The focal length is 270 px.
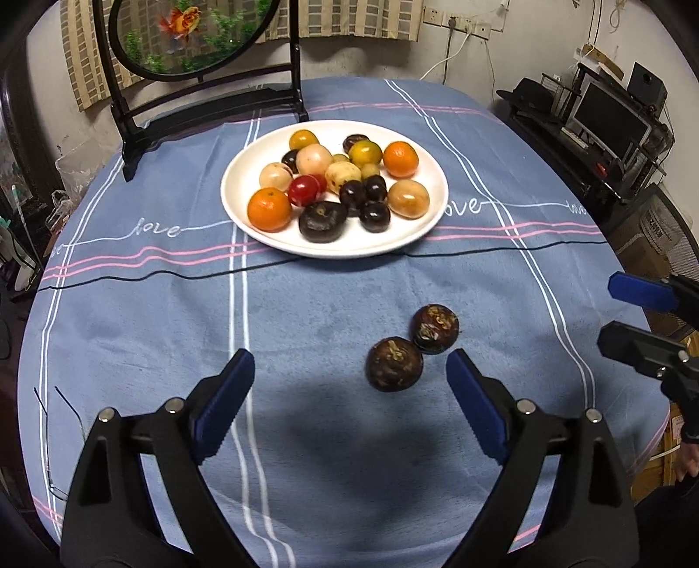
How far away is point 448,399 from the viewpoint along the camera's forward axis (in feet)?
0.607

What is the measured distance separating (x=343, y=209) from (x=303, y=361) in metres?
0.143

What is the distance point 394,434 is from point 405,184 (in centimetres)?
23.3

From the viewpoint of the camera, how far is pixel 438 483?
146 millimetres

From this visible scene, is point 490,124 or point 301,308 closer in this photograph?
point 301,308

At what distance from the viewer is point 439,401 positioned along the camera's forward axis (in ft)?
0.605

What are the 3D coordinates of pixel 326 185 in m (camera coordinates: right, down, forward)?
(-0.024, -0.100, 0.280)

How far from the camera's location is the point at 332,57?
820 millimetres

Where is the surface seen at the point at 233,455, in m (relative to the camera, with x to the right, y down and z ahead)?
(-0.086, 0.132, 0.154)

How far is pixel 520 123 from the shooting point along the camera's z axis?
89.1 centimetres

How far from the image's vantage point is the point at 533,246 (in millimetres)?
268

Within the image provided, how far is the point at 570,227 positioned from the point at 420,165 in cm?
24.2

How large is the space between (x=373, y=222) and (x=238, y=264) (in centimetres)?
13.8

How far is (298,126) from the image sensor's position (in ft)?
1.120

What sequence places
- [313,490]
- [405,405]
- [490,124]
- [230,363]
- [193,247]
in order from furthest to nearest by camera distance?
[490,124], [193,247], [405,405], [313,490], [230,363]

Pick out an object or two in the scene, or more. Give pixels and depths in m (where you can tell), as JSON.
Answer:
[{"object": "monitor", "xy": [612, 122]}, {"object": "thin black cord", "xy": [174, 274]}, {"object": "white plate", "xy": [336, 251]}, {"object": "black stand", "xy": [209, 104], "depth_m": 0.368}]

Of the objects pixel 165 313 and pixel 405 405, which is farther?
pixel 165 313

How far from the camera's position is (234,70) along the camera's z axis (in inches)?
30.16
